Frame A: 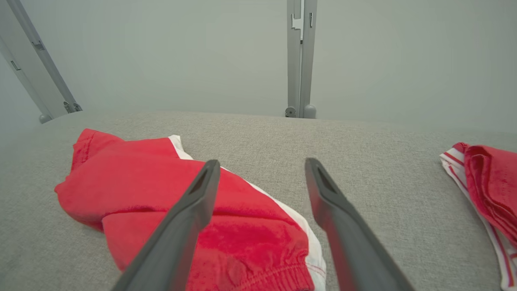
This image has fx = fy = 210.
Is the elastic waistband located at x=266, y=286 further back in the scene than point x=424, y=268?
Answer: No.
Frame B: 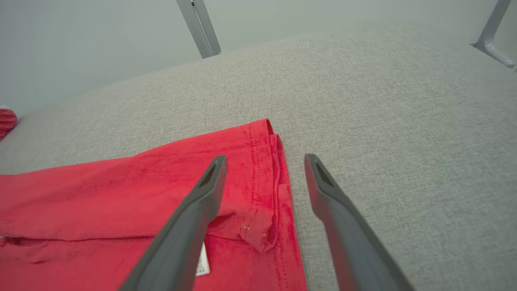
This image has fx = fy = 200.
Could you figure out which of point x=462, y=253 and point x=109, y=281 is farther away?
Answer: Point x=109, y=281.
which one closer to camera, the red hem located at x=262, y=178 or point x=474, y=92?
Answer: The red hem located at x=262, y=178.
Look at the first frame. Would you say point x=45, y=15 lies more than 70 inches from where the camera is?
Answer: No.
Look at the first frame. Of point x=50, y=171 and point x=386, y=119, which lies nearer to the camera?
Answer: Point x=50, y=171.
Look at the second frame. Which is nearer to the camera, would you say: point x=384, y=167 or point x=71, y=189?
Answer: Point x=384, y=167.
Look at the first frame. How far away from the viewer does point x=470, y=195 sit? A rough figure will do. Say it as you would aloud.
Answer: Eight inches.
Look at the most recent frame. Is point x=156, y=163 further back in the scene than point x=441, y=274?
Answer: Yes.
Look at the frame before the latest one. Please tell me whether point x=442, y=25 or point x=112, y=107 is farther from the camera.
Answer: Point x=112, y=107.
